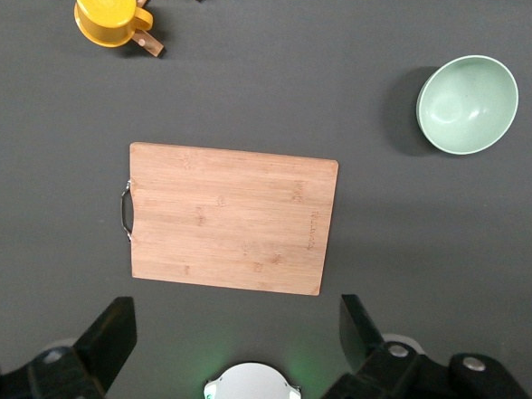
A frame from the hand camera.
Question: Find: distance between gripper tips and the wooden board at (228, 218). (Unit: mm) Tell me briefly.
Answer: About 417 mm.

